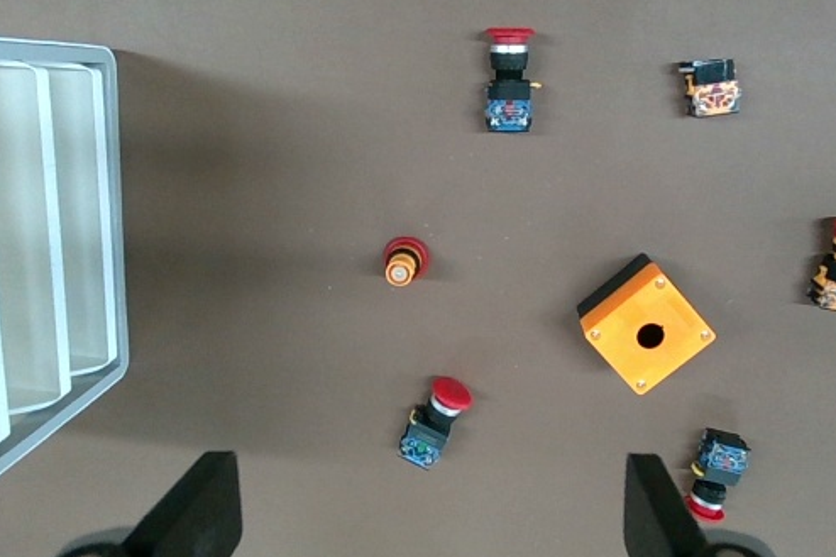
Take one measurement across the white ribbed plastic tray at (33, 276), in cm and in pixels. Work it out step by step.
Real size ≈ 28.6 cm
Opposite edges: (34, 41), (34, 446)
Apparent size = 446 - 41 = 405 px
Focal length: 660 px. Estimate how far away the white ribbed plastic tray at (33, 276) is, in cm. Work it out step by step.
Distance = focal length · real size / apparent size = 660 · 28.6 / 405 = 46.6 cm
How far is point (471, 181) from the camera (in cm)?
54.8
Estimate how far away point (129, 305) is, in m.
0.581
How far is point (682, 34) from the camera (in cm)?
51.6
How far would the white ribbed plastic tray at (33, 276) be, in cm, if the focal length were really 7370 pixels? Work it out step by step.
Distance = focal length · real size / apparent size = 7370 · 28.6 / 405 = 520.4 cm
